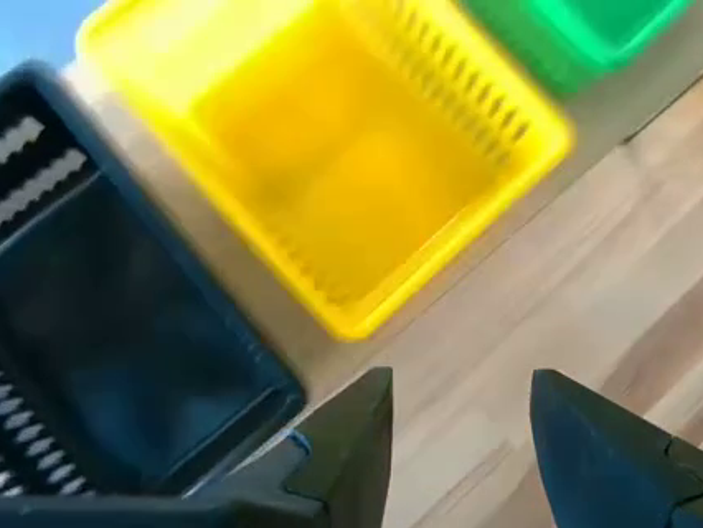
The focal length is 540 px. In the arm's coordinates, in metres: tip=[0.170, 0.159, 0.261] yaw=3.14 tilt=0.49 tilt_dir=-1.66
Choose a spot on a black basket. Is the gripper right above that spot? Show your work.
Black basket: pixel (73, 330)
Going straight down, the gripper lands at: (422, 381)
Gap right in the picture ≈ -0.158 m
Gap up in the picture ≈ 0.024 m
Picture right, in the arm's axes = (cos(yaw), sin(yaw)) = (cos(3.14), sin(3.14)) = (-1.000, 0.002)
Picture up, in the arm's axes = (-sin(yaw), cos(yaw)) = (-0.002, -1.000)
Move = gap right × picture right + gap up × picture up = -0.158 × (-1.000, 0.002) + 0.024 × (-0.002, -1.000) = (0.158, -0.024) m
New position = tip + move = (0.170, 0.159) + (0.158, -0.024) = (0.328, 0.135) m
Length of the move = √(0.158² + (-0.024)²) = 0.160 m
Lined up (within 0.02 m)? 0.160 ≥ 0.02, so no
